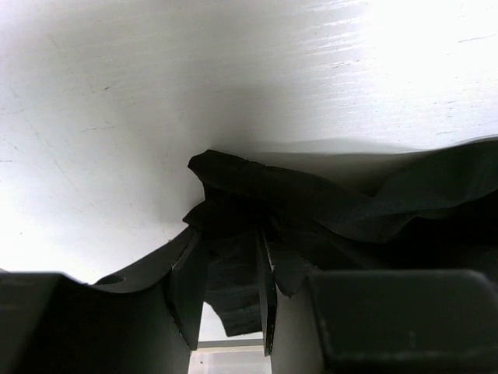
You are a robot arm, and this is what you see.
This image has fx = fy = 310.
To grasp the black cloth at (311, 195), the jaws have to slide right.
